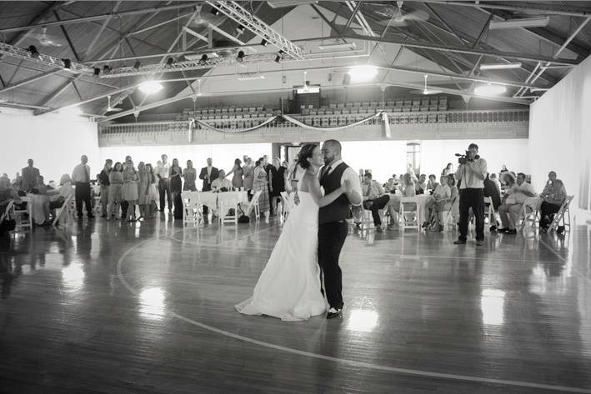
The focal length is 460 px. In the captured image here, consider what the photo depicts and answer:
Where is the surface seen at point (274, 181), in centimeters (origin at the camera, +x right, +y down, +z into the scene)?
(-55, -42, 1206)

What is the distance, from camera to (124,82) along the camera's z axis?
1847 centimetres

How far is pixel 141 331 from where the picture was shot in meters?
3.43

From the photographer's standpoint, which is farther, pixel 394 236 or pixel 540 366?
pixel 394 236

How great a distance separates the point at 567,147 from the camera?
11.4m

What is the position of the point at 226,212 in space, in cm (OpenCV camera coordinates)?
(-165, 38, 1084)

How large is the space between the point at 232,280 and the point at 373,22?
14257 mm

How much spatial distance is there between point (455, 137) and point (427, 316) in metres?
14.4

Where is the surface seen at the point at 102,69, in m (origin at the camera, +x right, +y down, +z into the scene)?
(-6.17, -4.09, 14.59)

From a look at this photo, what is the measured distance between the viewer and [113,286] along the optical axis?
4.86 m

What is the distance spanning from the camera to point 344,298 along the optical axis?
4.36 m

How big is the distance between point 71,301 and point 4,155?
14.8 metres

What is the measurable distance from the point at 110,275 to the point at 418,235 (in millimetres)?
5759

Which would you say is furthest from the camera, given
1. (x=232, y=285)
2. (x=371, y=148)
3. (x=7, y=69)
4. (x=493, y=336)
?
(x=371, y=148)

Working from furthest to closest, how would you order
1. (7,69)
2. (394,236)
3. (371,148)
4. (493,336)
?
(371,148)
(7,69)
(394,236)
(493,336)

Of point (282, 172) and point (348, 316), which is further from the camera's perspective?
point (282, 172)

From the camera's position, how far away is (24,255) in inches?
266

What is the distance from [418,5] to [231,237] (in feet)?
24.7

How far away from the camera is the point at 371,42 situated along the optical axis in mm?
17188

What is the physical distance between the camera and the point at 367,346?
3.13m

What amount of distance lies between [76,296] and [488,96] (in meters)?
15.7

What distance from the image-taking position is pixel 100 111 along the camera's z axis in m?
20.4

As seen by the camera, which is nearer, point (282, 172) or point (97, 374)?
point (97, 374)
